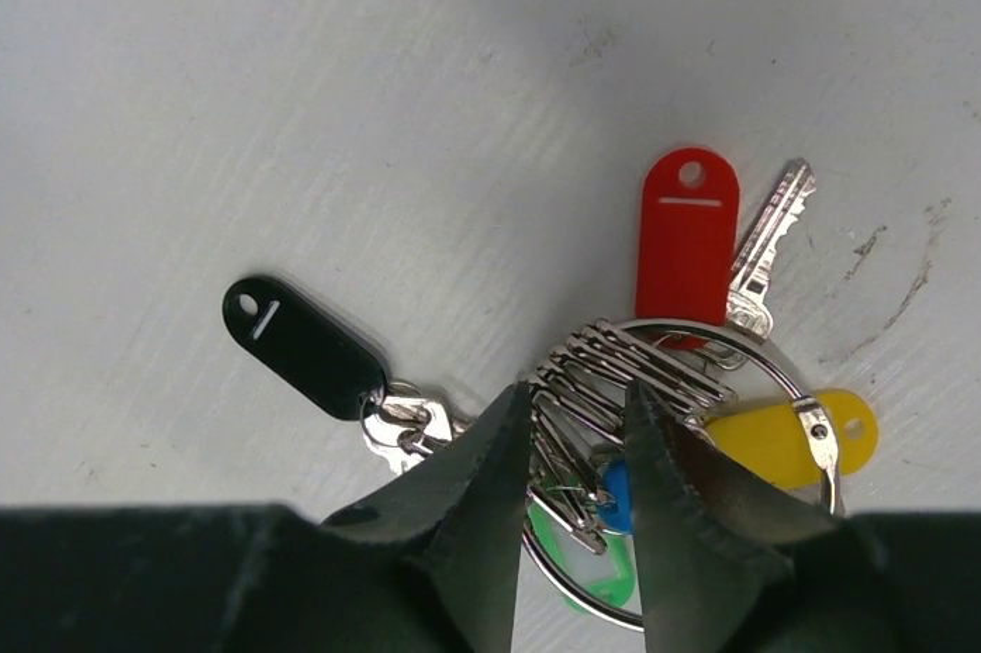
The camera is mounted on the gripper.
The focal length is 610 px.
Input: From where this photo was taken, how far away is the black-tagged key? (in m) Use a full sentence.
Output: Judging by eye, the black-tagged key is 0.157 m from the camera.
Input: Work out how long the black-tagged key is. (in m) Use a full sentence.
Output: The estimated length of the black-tagged key is 0.044 m.
